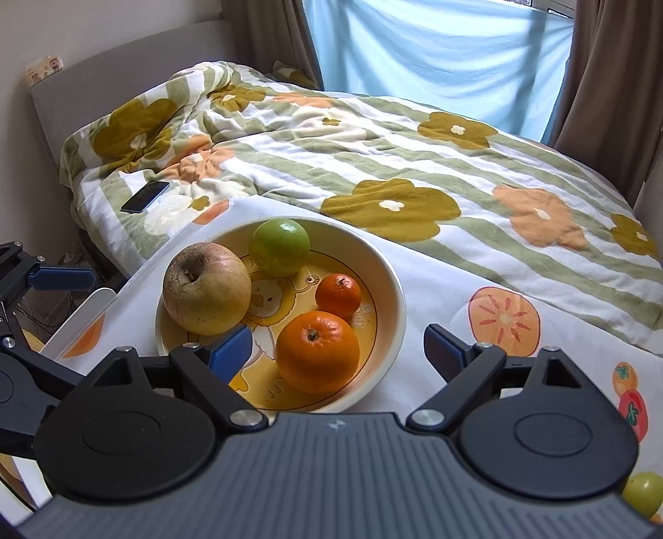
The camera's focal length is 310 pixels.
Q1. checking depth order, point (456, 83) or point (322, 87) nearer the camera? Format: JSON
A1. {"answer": "point (456, 83)"}

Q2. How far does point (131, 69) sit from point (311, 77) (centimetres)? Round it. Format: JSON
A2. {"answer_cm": 91}

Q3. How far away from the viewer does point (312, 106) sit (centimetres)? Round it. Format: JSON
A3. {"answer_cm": 100}

